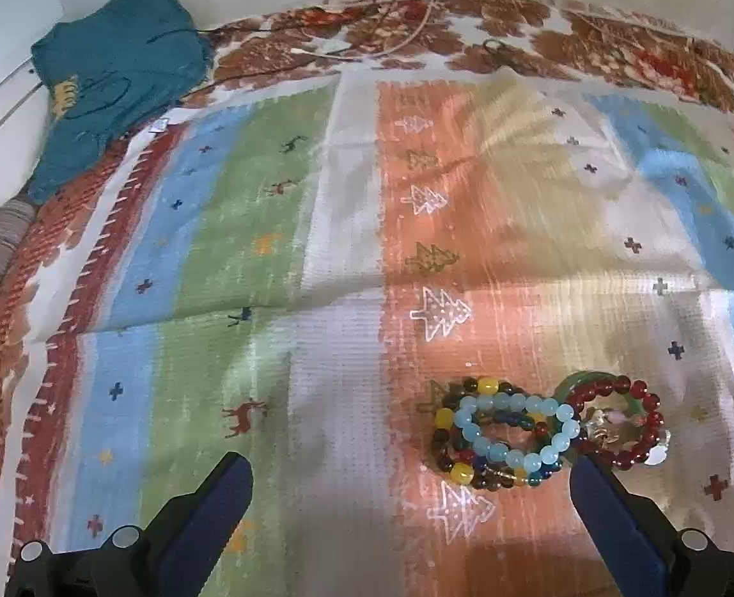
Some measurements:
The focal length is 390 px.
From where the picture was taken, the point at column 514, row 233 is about 324 mm away.
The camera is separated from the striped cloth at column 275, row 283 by 319 mm.
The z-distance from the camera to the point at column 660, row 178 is 361 mm.
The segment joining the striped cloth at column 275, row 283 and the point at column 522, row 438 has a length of 222 mm.
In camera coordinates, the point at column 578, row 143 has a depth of 400 mm.
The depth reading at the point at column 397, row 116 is 451 mm.
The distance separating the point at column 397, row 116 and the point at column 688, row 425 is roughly 447 mm.
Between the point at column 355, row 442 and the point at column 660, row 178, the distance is 448 mm.
